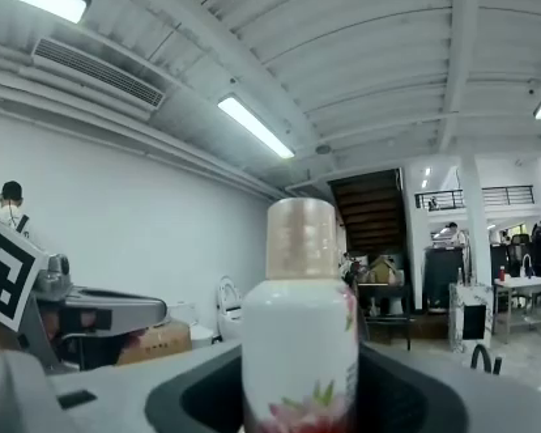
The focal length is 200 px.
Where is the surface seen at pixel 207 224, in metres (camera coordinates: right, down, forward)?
(-0.986, 0.109, 3.121)

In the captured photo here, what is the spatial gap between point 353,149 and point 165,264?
315.7 cm

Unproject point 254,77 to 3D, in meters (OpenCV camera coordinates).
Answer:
(-0.204, -1.318, 1.772)

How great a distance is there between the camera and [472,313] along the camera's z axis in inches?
52.72

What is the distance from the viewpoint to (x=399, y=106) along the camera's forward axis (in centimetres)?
189.4

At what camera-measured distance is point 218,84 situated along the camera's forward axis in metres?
1.907

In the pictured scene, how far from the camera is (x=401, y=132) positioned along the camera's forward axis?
2.321 metres

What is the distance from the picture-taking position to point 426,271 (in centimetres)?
231.7

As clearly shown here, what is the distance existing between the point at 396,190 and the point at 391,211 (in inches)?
21.76

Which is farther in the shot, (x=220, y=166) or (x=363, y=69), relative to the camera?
(x=220, y=166)

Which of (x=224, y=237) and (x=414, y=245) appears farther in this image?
(x=224, y=237)

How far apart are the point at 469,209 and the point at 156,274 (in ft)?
14.172

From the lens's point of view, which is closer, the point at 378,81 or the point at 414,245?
the point at 378,81

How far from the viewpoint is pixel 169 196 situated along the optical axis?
2.691 m

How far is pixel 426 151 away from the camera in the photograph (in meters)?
2.392

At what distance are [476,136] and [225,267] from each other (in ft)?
14.739

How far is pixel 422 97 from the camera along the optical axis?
1666 millimetres
